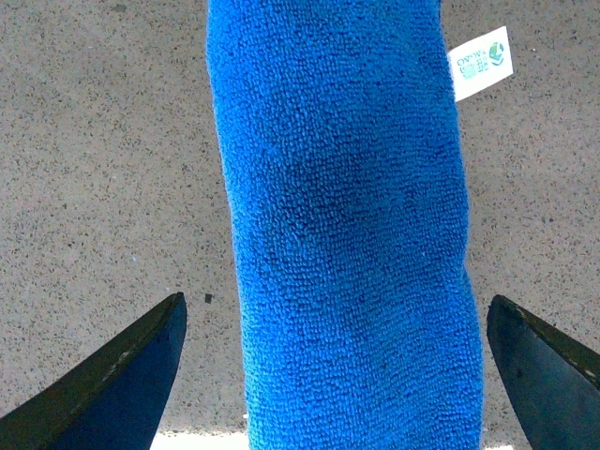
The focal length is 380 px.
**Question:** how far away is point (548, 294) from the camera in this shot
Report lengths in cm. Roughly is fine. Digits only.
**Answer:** 27

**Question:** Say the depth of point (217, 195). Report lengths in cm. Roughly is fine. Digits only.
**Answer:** 29

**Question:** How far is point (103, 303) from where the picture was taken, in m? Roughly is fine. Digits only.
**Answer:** 0.29

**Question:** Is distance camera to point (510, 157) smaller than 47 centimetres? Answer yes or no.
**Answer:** yes

